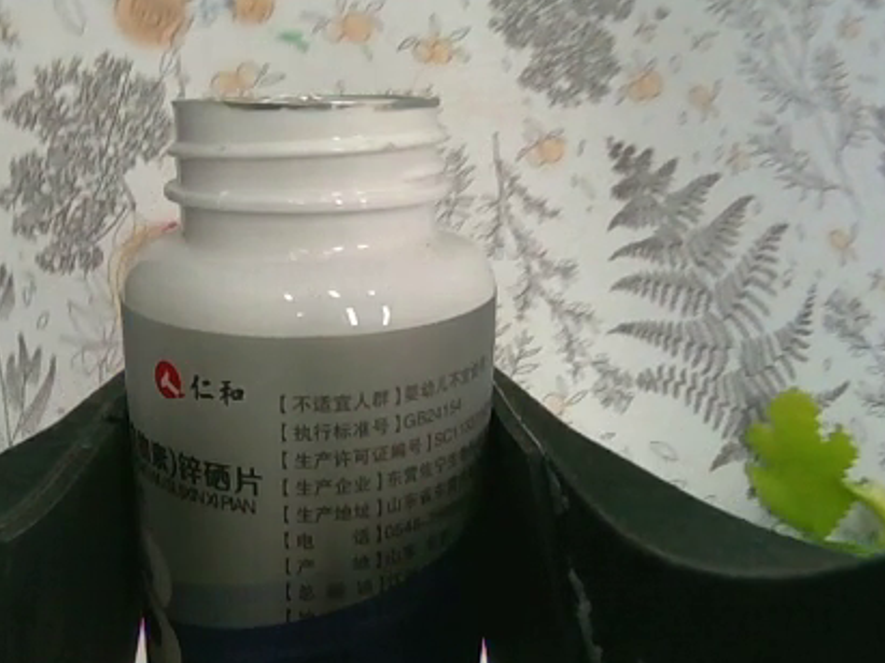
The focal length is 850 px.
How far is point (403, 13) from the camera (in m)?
0.35
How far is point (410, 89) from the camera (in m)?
0.34
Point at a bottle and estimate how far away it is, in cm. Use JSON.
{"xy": [311, 326], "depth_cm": 9.2}
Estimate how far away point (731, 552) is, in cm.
6.8
